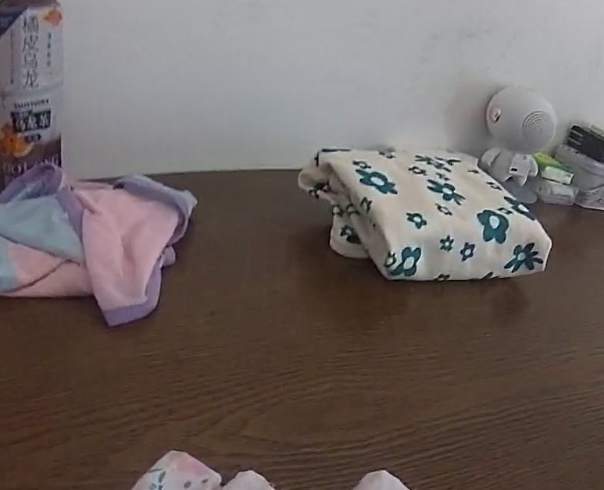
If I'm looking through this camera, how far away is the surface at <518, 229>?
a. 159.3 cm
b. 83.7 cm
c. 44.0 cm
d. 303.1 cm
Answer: c.
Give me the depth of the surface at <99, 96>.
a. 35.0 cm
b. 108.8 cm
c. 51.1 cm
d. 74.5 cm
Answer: c.
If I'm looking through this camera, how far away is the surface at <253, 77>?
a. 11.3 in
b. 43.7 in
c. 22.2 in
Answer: c.
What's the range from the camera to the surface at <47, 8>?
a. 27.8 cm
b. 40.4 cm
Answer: b.
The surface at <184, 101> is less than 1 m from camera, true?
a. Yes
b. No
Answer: a.
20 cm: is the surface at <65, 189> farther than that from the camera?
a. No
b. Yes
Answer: b.
